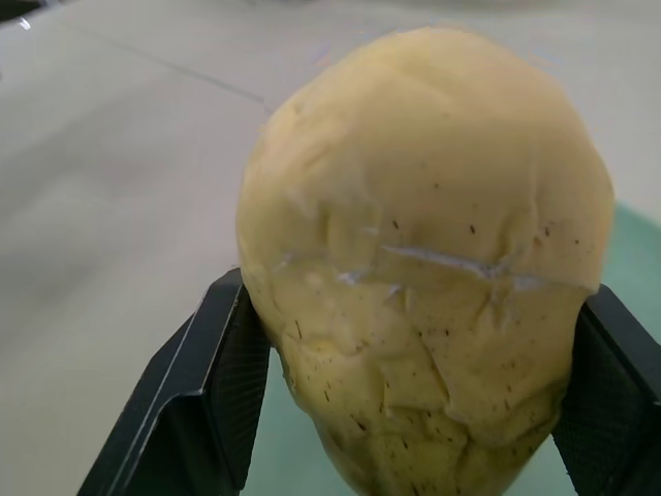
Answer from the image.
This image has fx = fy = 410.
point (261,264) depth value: 6.5 centimetres.
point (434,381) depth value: 5.9 centimetres.
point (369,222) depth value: 5.6 centimetres.
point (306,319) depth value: 6.3 centimetres.
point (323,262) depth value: 6.0 centimetres.
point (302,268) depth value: 6.2 centimetres.
